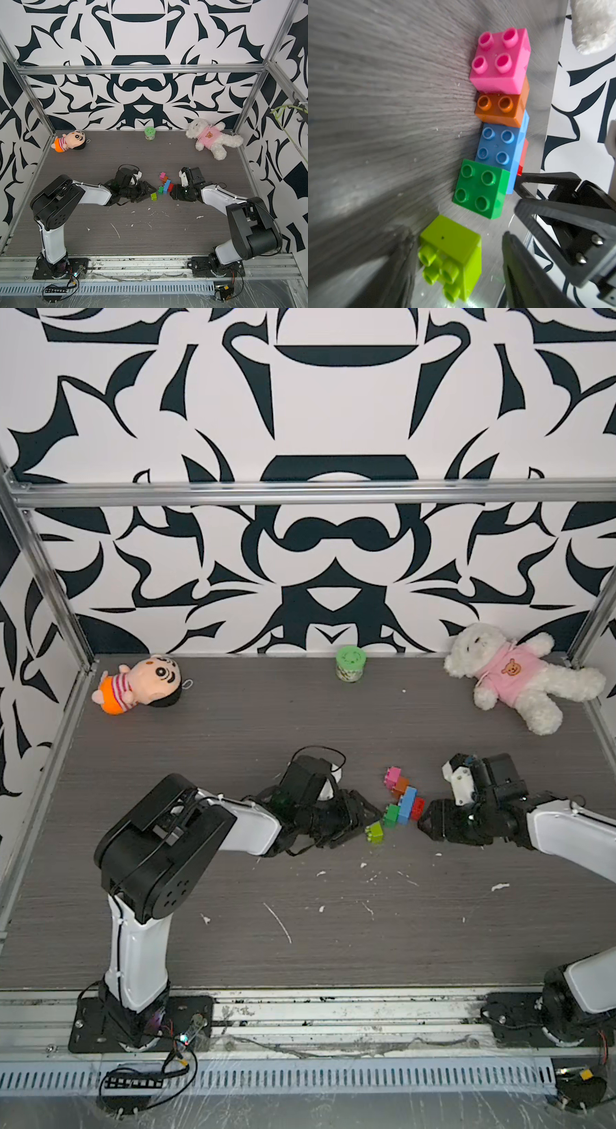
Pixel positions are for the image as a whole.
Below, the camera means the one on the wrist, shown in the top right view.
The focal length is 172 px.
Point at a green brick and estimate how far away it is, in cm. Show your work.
Location: (478, 189)
Opposite edges: (456, 183), (504, 196)
Span in the image = √((504 − 456)² + (196 − 183)²) = 50 px
Physical span ≈ 3.3 cm
Distance = focal length × physical span ÷ span in the image = 172 × 3.3 ÷ 50 = 11.4 cm
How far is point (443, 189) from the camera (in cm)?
11.2
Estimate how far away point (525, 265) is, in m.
0.070
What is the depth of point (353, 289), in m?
0.070
